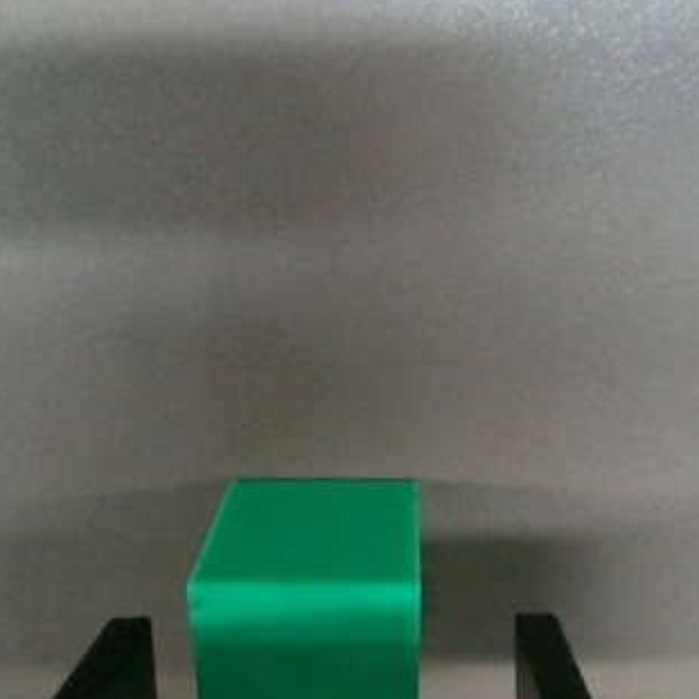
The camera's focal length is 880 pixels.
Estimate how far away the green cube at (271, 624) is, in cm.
12.9
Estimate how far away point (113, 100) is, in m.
0.138
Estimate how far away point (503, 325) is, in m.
0.148
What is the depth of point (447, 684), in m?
0.170
